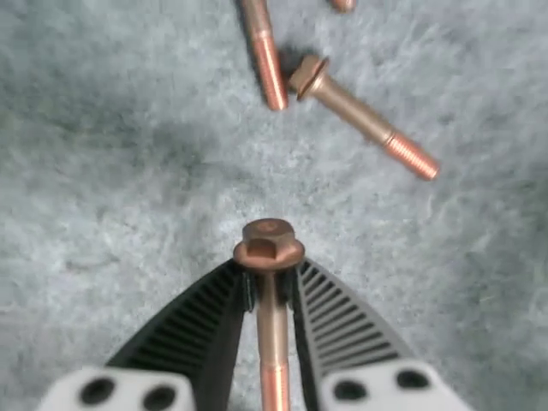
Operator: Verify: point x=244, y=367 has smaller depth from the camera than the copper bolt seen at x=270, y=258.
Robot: No.
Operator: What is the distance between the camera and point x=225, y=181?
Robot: The depth is 17 cm.
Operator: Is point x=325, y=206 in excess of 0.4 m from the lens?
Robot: No.
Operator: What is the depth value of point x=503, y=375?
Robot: Its depth is about 19 cm.
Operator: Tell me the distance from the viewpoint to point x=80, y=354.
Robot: Around 19 cm.
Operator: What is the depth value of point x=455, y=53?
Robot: 16 cm from the camera.
